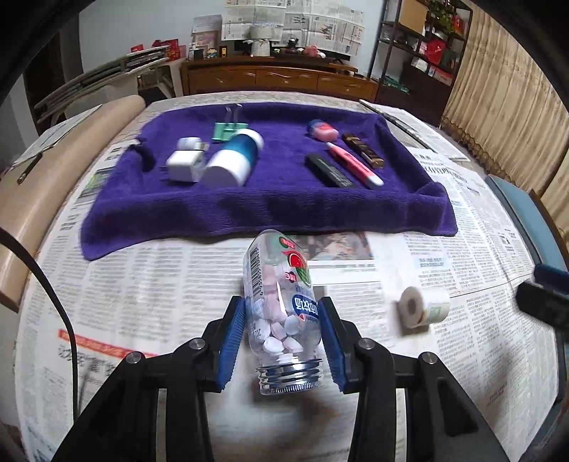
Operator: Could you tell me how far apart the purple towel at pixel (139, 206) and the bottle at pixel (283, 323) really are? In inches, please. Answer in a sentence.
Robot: The purple towel at pixel (139, 206) and the bottle at pixel (283, 323) are 5.2 in apart.
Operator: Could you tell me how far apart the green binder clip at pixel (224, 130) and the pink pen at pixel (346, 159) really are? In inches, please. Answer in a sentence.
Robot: The green binder clip at pixel (224, 130) and the pink pen at pixel (346, 159) are 6.1 in apart.
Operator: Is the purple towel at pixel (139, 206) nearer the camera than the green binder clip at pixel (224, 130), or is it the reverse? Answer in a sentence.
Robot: Between the purple towel at pixel (139, 206) and the green binder clip at pixel (224, 130), the lens is nearest to the purple towel.
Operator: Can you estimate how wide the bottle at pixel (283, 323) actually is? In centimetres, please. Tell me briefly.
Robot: The bottle at pixel (283, 323) is roughly 3.6 cm across.
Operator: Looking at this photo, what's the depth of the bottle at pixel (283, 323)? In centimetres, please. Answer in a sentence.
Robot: The z-distance from the camera to the bottle at pixel (283, 323) is 9.9 cm.
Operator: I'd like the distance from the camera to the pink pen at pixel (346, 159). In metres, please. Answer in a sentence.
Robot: The pink pen at pixel (346, 159) has a depth from the camera of 0.226 m.
